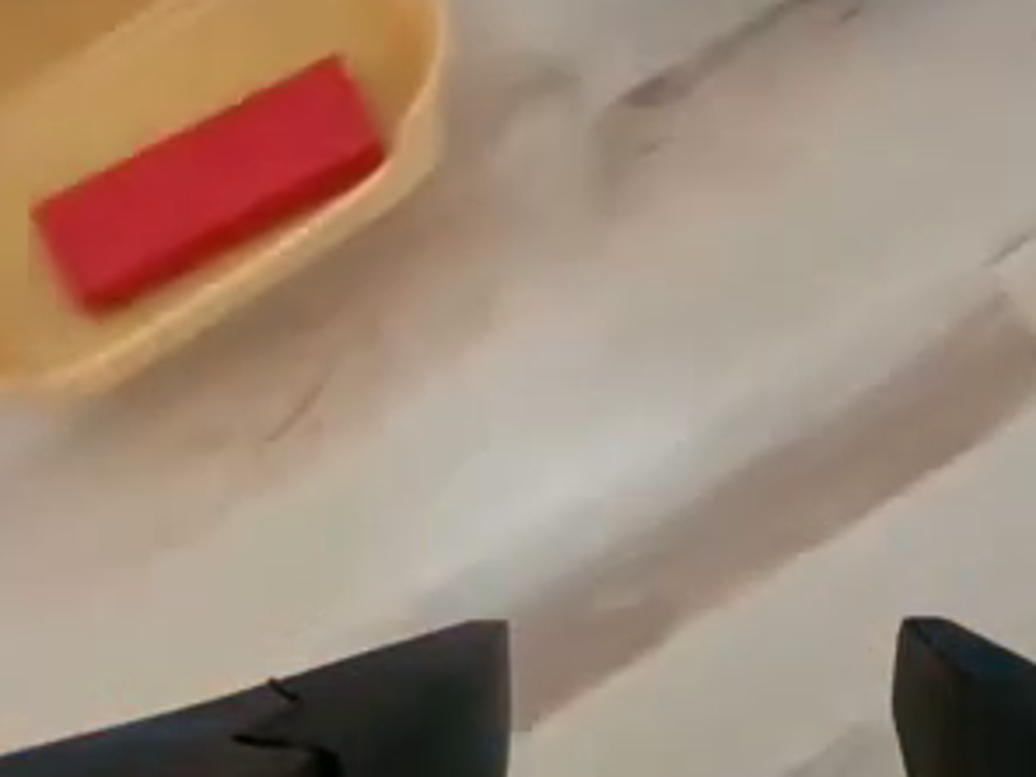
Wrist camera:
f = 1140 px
1. What would you say the width of the red block @ column 274, row 155 is? Use cm.
Somewhere near 3.2 cm.
2. How long does the red block @ column 274, row 155 measure from end to end? Use cm.
Estimated 8.9 cm.
